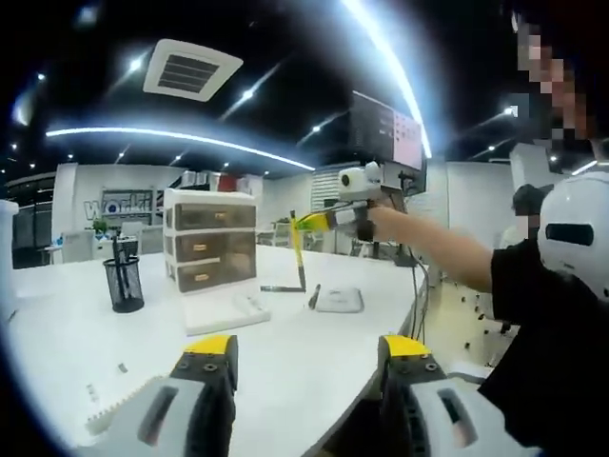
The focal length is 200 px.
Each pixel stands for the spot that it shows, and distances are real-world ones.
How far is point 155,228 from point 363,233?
2.115m

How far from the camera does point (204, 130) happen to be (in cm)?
309.3

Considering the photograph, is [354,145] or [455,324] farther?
[455,324]

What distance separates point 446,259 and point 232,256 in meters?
0.470

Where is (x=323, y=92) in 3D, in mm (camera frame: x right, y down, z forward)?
(206, -2161, 2356)

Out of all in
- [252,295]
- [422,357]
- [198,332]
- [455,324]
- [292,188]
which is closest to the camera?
[422,357]

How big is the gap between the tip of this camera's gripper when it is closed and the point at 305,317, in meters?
0.219

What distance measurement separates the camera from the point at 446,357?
3.375ft

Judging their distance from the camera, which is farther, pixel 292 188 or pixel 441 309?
pixel 292 188

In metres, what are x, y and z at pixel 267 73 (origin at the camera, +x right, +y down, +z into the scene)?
(-0.525, -2.130, 1.868)

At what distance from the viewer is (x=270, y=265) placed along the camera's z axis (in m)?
0.731

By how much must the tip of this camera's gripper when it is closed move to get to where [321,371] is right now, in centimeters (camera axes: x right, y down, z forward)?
(1.6, 9.6, 6.5)

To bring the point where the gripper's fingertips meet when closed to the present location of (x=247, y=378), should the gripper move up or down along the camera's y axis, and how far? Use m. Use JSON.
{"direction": "down", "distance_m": 0.096}

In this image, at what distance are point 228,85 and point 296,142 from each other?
2328 millimetres

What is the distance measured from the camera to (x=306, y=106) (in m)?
2.726

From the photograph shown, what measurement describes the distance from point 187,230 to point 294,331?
30.4 centimetres

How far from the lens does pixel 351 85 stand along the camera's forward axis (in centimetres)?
211.4

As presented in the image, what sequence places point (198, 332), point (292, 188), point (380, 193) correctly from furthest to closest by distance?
point (292, 188) → point (380, 193) → point (198, 332)

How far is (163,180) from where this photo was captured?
13.463ft

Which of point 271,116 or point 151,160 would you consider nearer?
point 271,116

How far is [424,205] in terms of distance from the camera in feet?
13.878

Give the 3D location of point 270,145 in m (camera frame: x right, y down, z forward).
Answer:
(-0.882, -2.196, 4.203)

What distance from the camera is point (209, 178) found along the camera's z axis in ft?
15.707

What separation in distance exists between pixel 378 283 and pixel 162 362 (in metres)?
0.517

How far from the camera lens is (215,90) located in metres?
1.655

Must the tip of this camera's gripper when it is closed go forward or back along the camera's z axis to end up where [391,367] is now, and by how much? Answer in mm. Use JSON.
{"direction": "back", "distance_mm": 53}

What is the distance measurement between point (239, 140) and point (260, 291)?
428.1 cm
